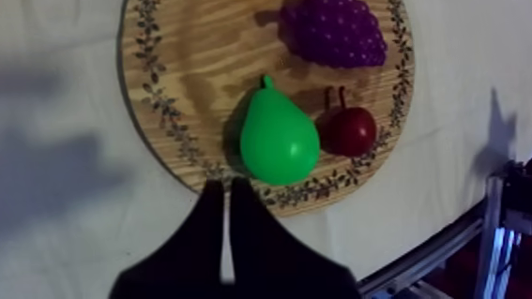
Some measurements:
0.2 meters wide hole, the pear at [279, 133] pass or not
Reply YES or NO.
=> YES.
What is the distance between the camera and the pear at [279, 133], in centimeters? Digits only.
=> 30.3
